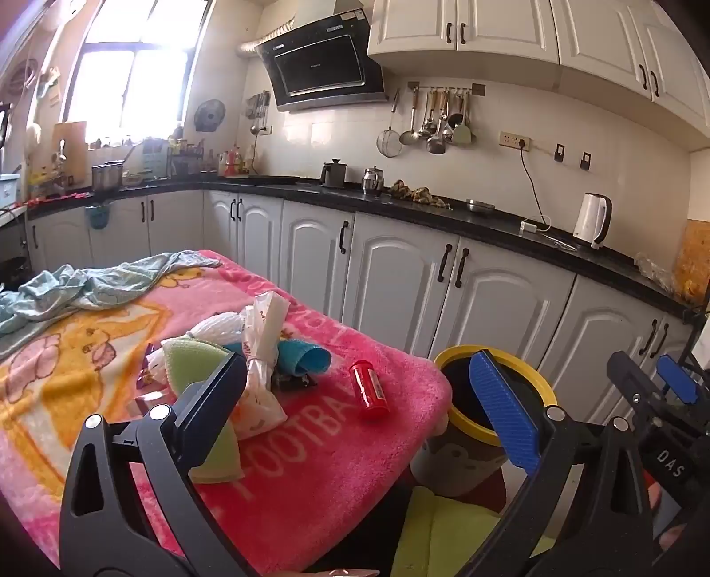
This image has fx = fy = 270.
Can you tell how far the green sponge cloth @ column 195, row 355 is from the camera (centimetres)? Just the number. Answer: 20.0
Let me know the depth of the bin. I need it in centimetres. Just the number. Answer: 34.9
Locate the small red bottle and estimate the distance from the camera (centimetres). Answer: column 368, row 391, 31.0 cm
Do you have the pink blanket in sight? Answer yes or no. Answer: Yes.
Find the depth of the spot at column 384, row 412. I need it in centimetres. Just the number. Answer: 29.0
